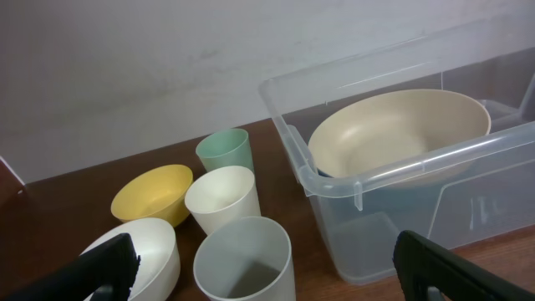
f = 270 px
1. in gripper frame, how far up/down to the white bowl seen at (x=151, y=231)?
Down by 15.8 cm.
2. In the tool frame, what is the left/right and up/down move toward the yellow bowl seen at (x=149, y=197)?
Left by 19.0 cm, down by 18.3 cm.
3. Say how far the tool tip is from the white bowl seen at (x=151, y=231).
27.8 cm.
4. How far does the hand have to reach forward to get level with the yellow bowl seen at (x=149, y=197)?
28.2 cm.
